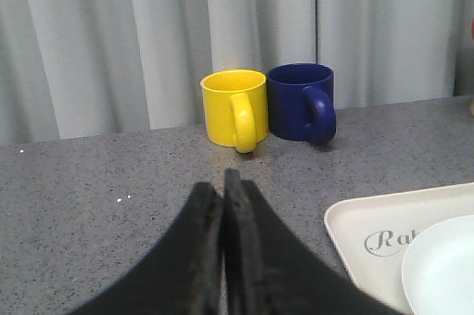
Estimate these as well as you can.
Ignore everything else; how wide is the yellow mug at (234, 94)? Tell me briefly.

Roughly 3.2 inches.

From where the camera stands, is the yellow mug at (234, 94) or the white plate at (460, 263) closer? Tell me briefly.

That's the white plate.

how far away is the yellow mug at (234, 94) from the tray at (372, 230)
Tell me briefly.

About 9.2 inches, straight-line.

